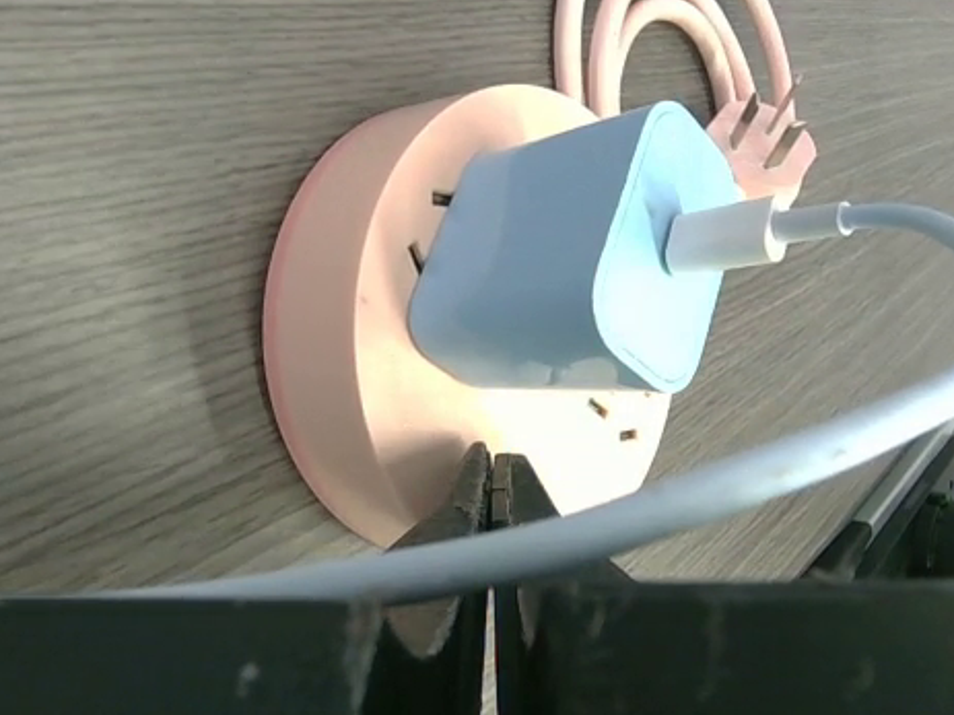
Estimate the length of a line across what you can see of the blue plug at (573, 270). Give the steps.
Physical size: about 4.0 cm
Opposite edges: (569, 388), (580, 128)
Apparent size = sqrt((580 - 569)^2 + (388 - 128)^2) = 260 px
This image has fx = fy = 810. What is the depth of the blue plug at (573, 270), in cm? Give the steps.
Distance = focal length * physical size / apparent size = 810 * 4.0 / 260 = 12.5 cm
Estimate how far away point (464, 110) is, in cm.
14.4
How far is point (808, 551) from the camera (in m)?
0.346
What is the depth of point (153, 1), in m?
0.133
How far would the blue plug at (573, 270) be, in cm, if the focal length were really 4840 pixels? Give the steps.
Distance = focal length * physical size / apparent size = 4840 * 4.0 / 260 = 74.5 cm
